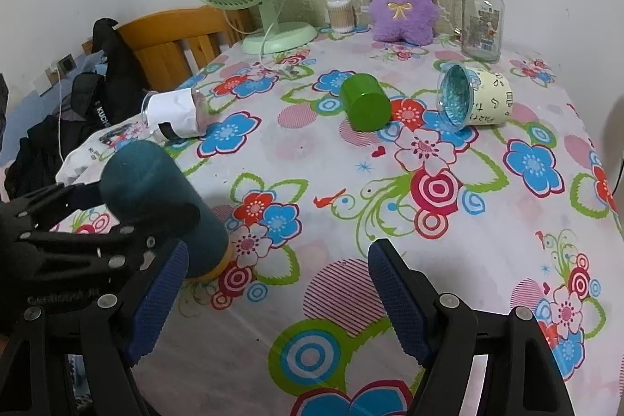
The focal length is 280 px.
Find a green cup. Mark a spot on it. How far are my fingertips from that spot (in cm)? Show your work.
Where the fingertips would meet: at (280, 246), depth ~ 12.9 cm
Green cup: at (365, 102), depth ~ 27.7 cm
Ahead = object depth - fingertip depth = 27.7 - 12.9 = 14.8 cm
Right of the fingertips ~ 8.9 cm
Down from the fingertips ~ -10.3 cm
Straight-line distance = sqrt(ahead**2 + right**2 + down**2) = sqrt(14.8**2 + 8.9**2 + (-10.3)**2) = 20.1 cm
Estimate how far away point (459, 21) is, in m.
0.455
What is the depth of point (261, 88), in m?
0.438
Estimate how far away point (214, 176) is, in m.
0.305
